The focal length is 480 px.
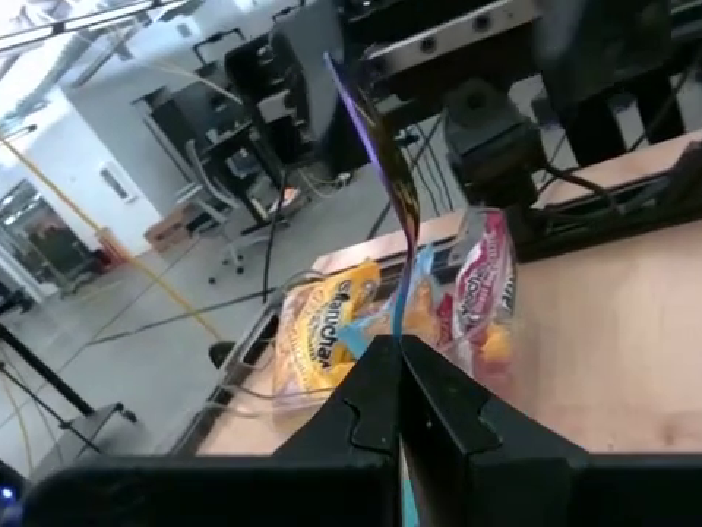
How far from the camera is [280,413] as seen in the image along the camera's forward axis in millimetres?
392

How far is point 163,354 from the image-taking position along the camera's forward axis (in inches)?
138.36

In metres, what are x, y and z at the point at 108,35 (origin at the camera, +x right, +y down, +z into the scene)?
(-2.685, -2.520, 5.208)

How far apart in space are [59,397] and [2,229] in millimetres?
3114

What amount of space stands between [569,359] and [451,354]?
103mm

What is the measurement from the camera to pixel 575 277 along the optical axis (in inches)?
17.32

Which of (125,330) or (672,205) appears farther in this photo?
(125,330)

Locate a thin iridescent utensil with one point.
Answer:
(379, 147)

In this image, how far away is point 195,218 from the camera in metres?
4.47

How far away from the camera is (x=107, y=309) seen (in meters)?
5.21

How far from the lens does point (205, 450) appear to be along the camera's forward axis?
0.53 m

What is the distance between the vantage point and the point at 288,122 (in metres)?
0.21

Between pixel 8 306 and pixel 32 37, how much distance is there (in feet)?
11.07

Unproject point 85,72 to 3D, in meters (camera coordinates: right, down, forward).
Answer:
(-2.978, -2.139, 5.264)

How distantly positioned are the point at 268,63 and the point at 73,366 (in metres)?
5.13

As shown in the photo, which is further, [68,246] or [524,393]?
[68,246]

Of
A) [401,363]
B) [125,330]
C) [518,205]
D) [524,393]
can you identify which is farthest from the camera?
[125,330]

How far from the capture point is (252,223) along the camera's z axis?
15.705 feet
